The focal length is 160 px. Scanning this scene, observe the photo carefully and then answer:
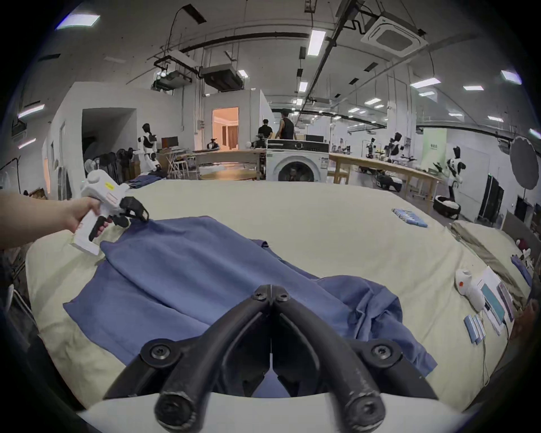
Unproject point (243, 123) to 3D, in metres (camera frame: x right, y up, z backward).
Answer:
(-1.028, 3.610, -5.487)

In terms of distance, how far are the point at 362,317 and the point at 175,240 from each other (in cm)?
39.1

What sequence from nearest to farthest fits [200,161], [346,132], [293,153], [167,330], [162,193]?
[167,330]
[162,193]
[293,153]
[200,161]
[346,132]

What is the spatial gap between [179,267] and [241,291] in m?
0.129

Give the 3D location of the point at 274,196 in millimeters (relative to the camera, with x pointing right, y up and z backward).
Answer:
(19, 85, -682)

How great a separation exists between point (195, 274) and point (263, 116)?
723.3 centimetres

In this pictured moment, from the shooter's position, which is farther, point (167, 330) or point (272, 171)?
point (272, 171)

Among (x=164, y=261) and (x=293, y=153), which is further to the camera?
(x=293, y=153)

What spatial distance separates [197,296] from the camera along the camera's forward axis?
206mm

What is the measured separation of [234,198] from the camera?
0.639 m

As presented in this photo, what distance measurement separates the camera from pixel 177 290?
0.691 ft

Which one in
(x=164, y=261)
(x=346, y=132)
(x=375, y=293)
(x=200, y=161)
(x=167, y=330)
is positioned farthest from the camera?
(x=346, y=132)

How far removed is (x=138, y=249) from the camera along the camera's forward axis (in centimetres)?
28.1

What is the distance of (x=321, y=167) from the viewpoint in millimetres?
1402

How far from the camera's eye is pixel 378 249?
0.338 meters

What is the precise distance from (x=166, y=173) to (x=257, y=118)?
397.4 cm

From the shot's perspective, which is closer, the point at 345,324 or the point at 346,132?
the point at 345,324

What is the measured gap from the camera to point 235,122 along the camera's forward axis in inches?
224.07

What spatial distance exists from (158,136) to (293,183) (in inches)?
217.70

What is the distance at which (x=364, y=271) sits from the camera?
27.2cm

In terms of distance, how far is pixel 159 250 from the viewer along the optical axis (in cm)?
28.6

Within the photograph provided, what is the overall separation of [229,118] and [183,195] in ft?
21.036

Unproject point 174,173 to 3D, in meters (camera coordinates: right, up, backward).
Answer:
(-2.762, 1.253, -4.000)
